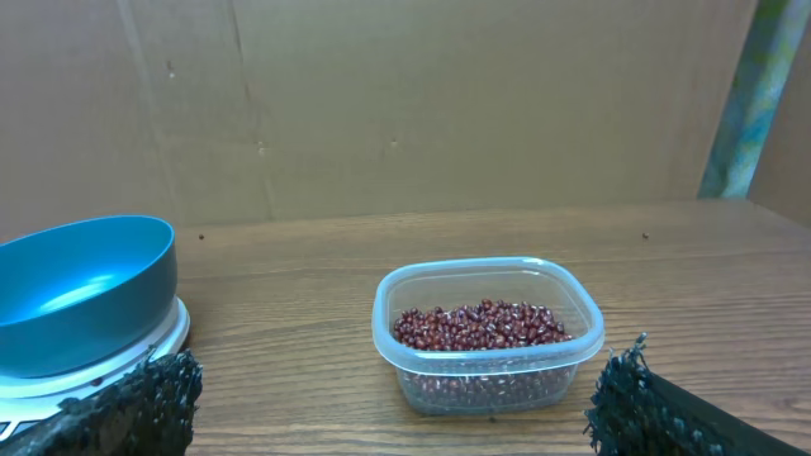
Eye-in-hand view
[INFO] gripper lateral delta to the blue bowl at 89,271: 0.309 m to the left
[INFO] the blue bowl at 89,271 along-axis offset from the fingertips: 0.271 m
[INFO] lateral gap from the jaws to the white scale at 32,397: 0.272 m to the left
[INFO] forward gripper travel left to the white scale at 32,397: 0.146 m
[INFO] vertical aim offset for the white scale at 32,397, gripper frame: 0.167 m down
